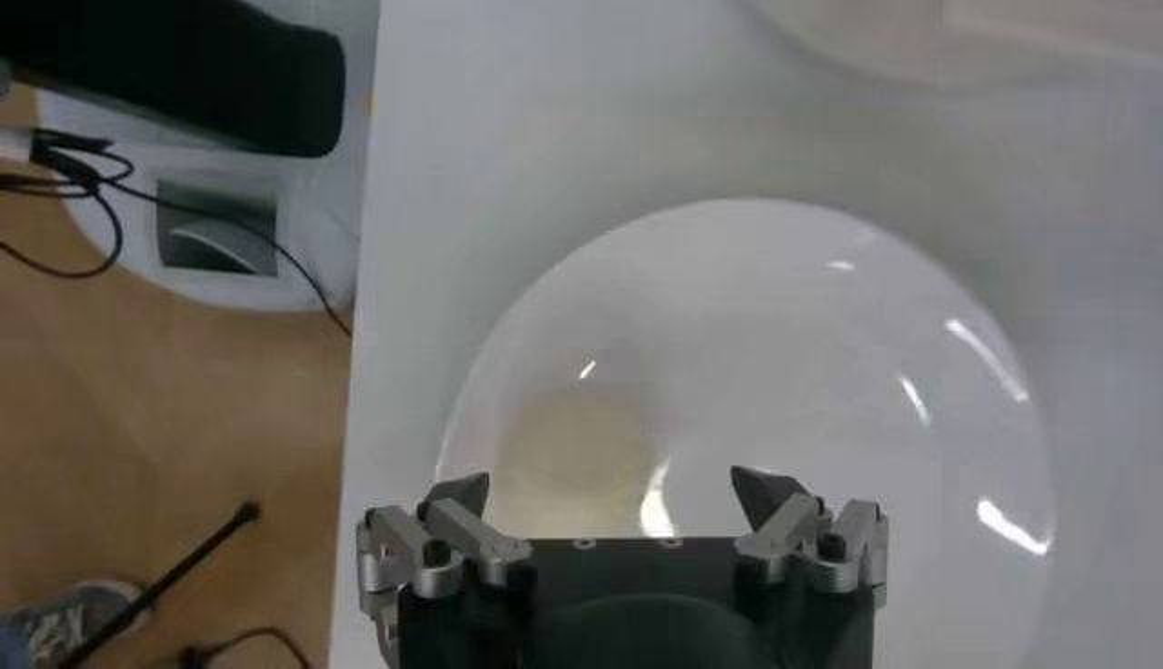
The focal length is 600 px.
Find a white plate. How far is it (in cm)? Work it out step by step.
Pixel: (818, 344)
Opposite edges: (510, 312), (1052, 512)
Size in the image = sqrt((1052 - 510)**2 + (512 - 312)**2) = 578 px
Real size ~ 28.3 cm
Depth = focal length * real size / size in the image = 600 * 28.3 / 578 = 29.4 cm
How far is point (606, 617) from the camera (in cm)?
13.1
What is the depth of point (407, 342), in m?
0.32
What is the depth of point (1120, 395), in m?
0.32
